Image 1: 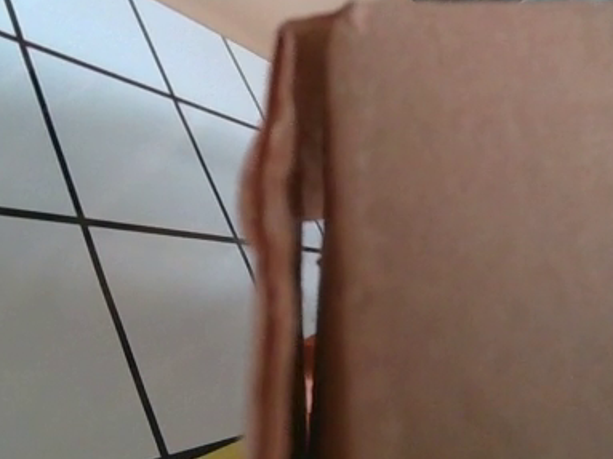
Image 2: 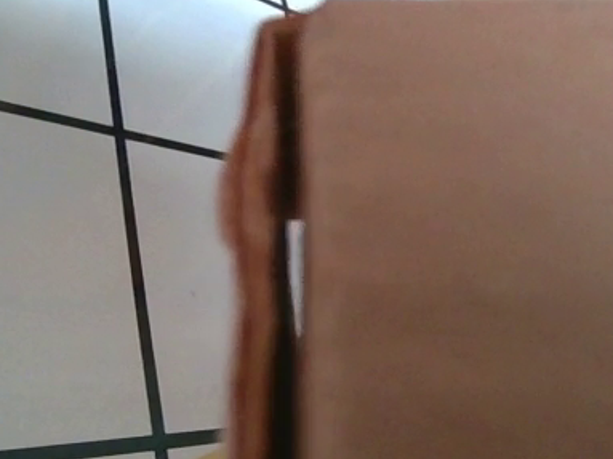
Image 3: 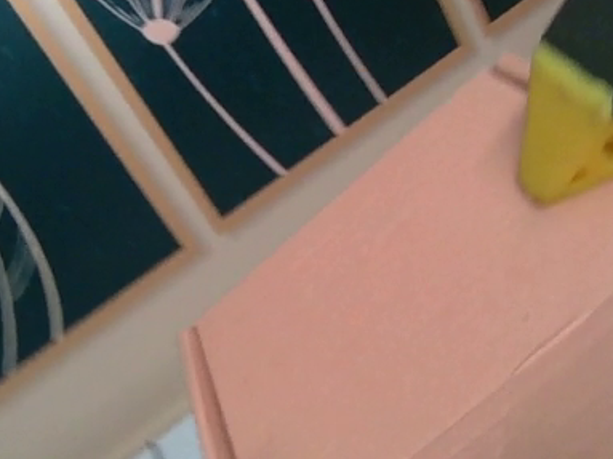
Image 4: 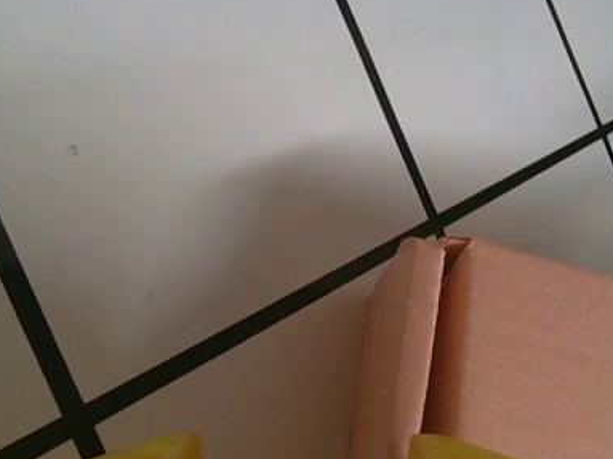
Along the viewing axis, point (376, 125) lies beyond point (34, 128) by 50 millimetres.
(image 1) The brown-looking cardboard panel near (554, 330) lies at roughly 58 millimetres from the camera.
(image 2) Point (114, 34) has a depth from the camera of 228 millimetres.
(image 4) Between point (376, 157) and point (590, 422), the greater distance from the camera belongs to point (376, 157).
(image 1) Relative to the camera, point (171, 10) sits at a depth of 443 millimetres.
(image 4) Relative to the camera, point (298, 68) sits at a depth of 149 millimetres.
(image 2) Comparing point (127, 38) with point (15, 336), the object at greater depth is point (127, 38).
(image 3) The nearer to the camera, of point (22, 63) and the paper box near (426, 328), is the paper box near (426, 328).
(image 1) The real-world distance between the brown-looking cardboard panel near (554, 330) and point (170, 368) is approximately 206 millimetres.
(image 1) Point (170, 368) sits 244 millimetres from the camera.
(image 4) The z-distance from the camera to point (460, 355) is 98 millimetres.
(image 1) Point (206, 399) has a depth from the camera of 249 millimetres.
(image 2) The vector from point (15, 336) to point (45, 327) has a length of 8 millimetres.
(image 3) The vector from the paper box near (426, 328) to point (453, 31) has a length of 543 millimetres.
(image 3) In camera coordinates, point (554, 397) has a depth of 140 millimetres.
